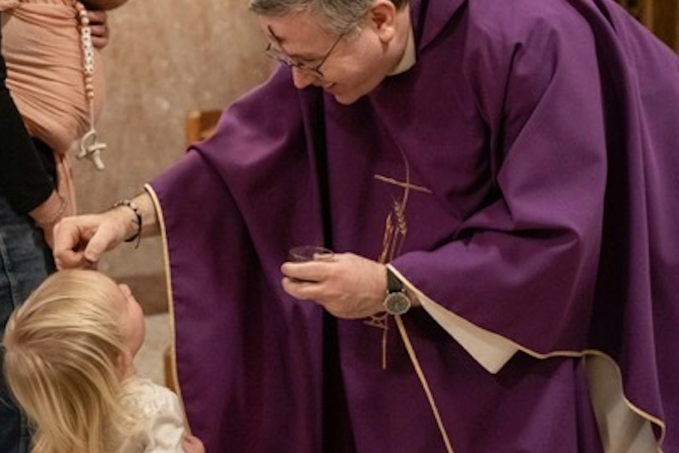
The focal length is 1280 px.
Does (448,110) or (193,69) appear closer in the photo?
(448,110)

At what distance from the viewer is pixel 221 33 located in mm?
5333

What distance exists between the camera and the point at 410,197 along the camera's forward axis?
1979 mm

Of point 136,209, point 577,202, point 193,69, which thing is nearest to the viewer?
point 577,202

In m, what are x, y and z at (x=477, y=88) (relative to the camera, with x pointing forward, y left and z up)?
(1.83, -0.20, 0.20)

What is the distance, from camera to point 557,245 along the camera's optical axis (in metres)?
1.73

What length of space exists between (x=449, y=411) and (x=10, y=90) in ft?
2.73

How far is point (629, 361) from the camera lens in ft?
6.06

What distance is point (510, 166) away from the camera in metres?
1.78

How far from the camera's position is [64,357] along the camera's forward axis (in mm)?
1848

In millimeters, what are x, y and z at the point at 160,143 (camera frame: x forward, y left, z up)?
(5244, 736, 340)

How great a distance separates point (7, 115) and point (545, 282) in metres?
0.82

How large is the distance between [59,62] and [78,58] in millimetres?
44

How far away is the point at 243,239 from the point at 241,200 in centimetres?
8

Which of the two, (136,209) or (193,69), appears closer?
(136,209)

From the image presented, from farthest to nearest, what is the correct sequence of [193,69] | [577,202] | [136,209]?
1. [193,69]
2. [136,209]
3. [577,202]

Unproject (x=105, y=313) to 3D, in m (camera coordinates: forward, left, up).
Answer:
(1.90, 0.35, -0.13)

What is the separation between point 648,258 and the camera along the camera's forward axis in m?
1.84

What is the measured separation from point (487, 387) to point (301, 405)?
388 millimetres

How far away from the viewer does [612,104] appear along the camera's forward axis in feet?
6.12

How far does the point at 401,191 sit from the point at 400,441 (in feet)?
1.31

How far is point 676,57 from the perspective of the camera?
2028 millimetres

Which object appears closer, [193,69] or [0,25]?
[0,25]
